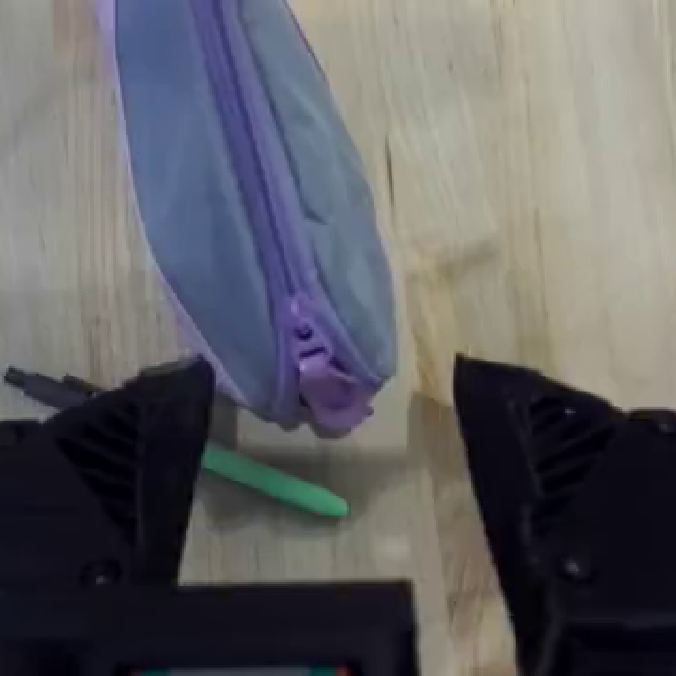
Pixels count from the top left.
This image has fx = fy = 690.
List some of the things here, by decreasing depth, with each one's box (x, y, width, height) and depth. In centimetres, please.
1. green pen: [203, 441, 146, 77], 27.6 cm
2. purple gray pencil case: [96, 0, 300, 436], 20.1 cm

